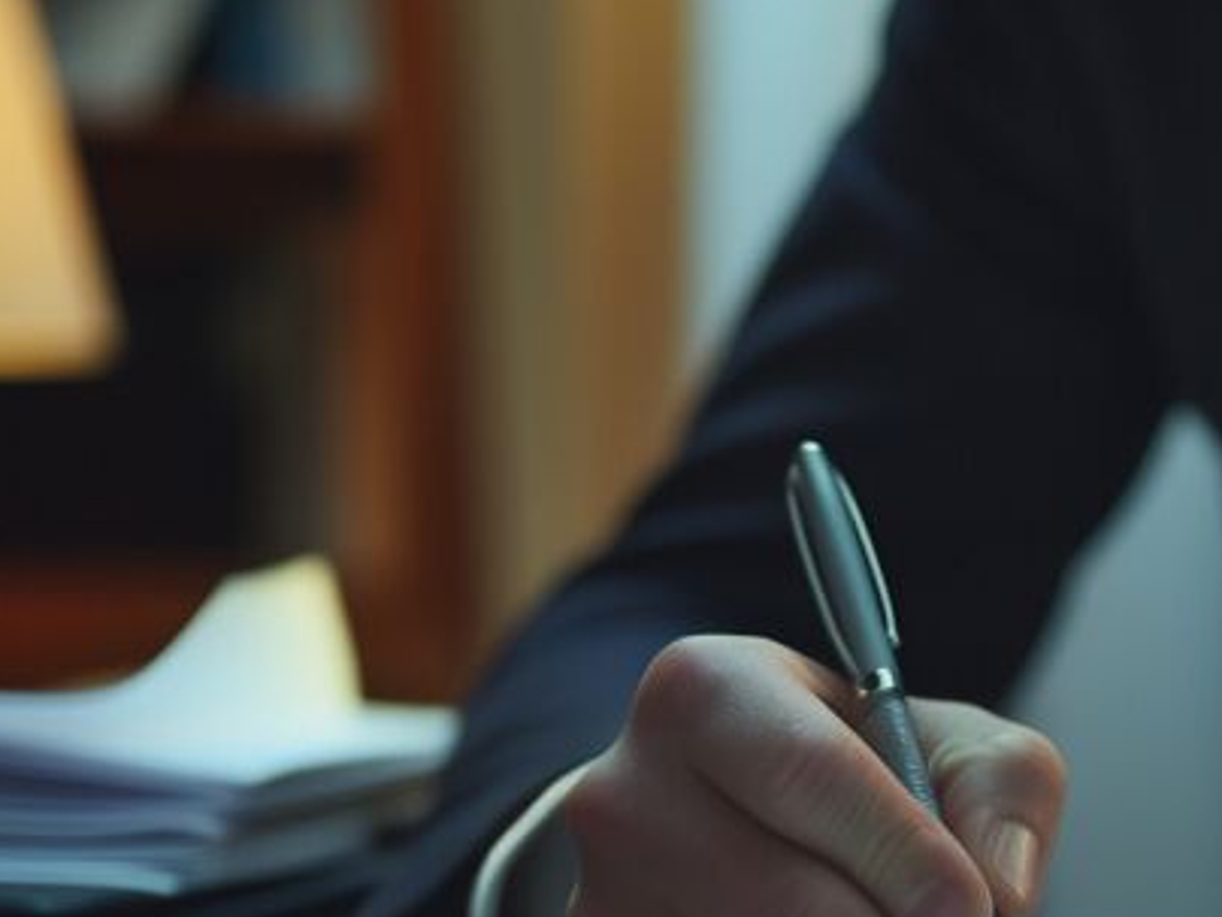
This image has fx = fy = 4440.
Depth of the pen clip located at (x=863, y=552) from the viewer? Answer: The pen clip located at (x=863, y=552) has a depth from the camera of 0.96 m.
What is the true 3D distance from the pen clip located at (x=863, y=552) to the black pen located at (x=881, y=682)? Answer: The distance from the pen clip located at (x=863, y=552) to the black pen located at (x=881, y=682) is 0.06 m.
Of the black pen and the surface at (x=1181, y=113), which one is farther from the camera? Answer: Checking the surface at (x=1181, y=113) against the black pen, the farther from the camera turns out to be the surface at (x=1181, y=113).
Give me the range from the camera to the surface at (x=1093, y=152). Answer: Looking through the camera, the surface at (x=1093, y=152) is about 1.33 m away.
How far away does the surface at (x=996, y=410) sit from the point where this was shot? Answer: By my estimate, the surface at (x=996, y=410) is 1.31 m from the camera.
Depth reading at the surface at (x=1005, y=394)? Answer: The z-distance from the camera to the surface at (x=1005, y=394) is 1.31 m.
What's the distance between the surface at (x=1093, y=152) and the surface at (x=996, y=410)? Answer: Taking depth into account, the surface at (x=1093, y=152) and the surface at (x=996, y=410) are 0.09 m apart.
